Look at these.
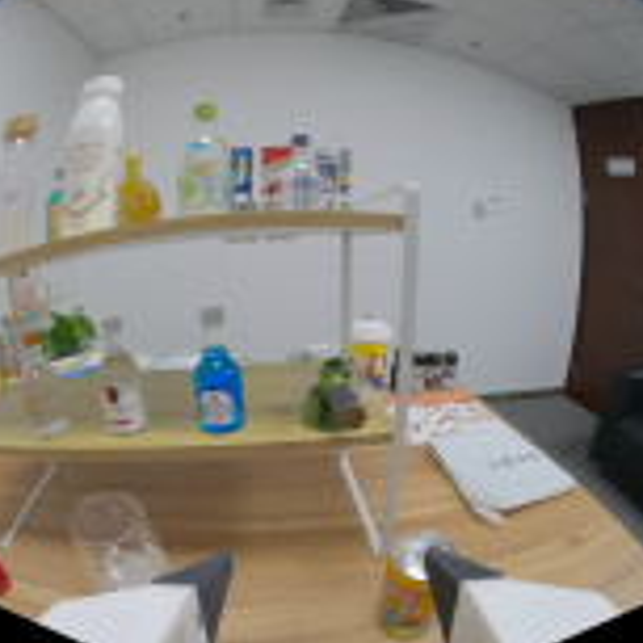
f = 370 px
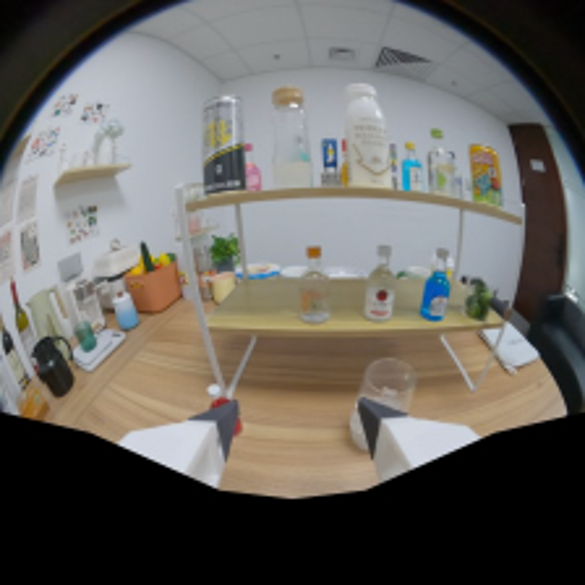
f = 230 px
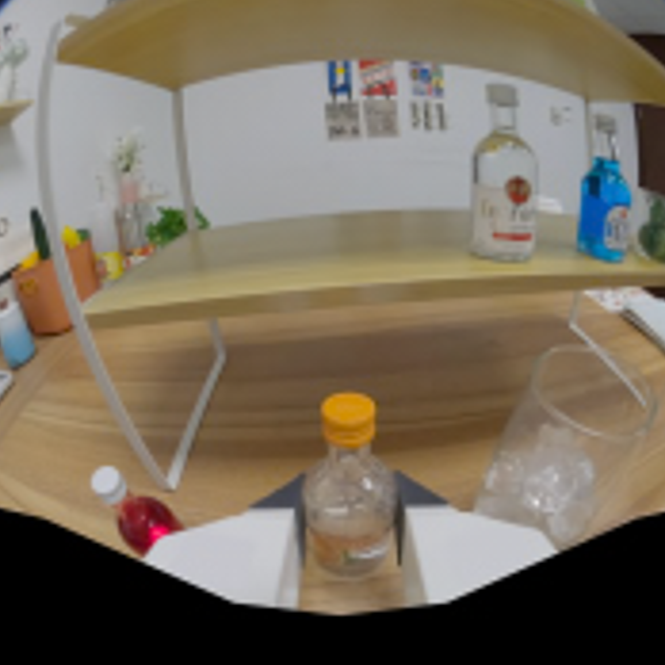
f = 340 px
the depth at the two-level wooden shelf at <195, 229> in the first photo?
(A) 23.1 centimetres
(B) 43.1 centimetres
A
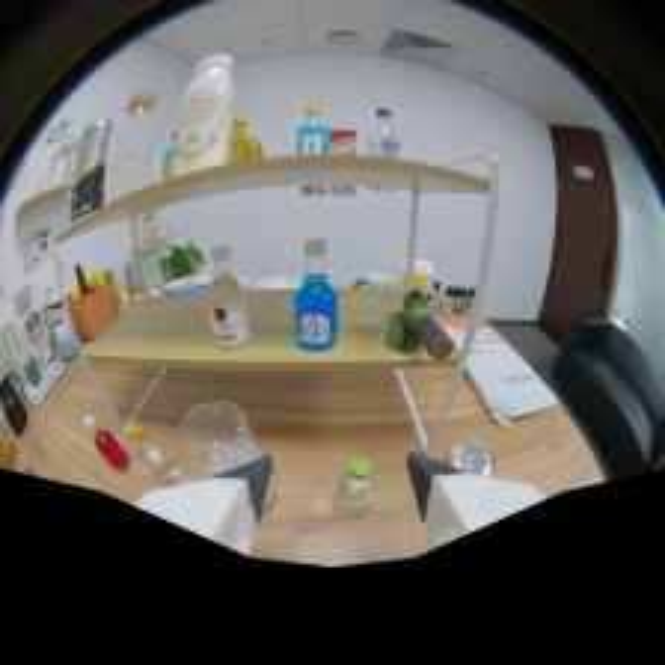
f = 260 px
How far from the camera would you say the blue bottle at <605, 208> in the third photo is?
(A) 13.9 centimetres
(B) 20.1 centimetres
A
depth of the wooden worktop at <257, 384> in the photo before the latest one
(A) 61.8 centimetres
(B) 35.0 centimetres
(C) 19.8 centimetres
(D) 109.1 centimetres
B
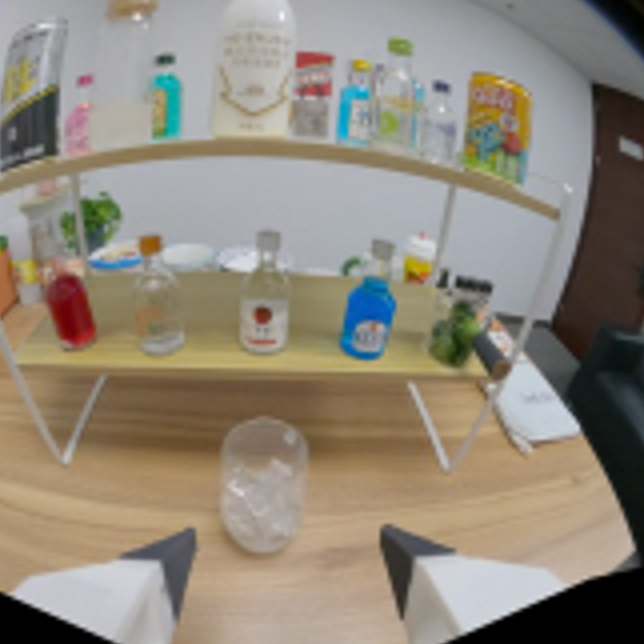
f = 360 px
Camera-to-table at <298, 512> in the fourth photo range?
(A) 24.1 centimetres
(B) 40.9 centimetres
A
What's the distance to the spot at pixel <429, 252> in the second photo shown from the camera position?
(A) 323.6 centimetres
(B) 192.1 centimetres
B
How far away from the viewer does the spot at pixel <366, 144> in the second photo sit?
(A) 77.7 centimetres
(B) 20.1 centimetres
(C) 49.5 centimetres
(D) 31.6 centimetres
B
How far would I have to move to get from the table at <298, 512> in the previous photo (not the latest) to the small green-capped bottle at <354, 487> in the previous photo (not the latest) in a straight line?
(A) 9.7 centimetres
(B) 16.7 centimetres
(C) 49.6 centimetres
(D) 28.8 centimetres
A
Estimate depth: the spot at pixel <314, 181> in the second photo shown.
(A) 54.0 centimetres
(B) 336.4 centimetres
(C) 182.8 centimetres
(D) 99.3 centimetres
C
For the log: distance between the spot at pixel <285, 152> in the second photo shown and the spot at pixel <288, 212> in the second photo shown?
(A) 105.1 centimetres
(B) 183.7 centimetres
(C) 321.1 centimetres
B
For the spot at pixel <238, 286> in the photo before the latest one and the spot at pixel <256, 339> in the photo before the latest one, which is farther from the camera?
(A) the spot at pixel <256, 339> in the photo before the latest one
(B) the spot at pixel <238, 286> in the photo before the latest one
A
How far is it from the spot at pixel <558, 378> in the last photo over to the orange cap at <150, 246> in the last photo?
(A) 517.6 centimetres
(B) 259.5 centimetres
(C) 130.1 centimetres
B
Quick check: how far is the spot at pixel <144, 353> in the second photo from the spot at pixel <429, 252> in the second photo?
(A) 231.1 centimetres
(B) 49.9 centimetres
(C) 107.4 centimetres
A
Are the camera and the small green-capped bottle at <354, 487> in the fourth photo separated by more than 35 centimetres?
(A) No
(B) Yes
A
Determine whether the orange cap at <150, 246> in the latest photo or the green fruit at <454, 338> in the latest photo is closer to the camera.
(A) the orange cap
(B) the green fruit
A
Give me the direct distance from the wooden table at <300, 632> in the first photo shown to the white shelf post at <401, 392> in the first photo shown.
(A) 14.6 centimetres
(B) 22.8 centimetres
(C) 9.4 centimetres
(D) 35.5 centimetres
B
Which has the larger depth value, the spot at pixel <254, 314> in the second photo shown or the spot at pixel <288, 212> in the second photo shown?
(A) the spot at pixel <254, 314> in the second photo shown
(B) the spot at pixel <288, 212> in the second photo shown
B
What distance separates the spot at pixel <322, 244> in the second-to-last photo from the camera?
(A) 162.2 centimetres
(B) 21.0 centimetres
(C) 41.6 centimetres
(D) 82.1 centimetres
B
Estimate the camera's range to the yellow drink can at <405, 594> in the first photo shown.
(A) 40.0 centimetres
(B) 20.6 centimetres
B
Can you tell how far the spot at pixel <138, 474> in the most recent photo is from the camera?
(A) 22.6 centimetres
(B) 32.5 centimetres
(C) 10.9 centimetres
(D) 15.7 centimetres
B
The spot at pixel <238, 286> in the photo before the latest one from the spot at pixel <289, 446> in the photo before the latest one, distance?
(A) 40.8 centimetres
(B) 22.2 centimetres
B
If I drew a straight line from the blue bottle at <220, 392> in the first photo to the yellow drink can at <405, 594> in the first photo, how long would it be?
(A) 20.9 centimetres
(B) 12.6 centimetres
A
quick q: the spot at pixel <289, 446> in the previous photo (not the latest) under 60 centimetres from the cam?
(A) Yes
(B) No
A
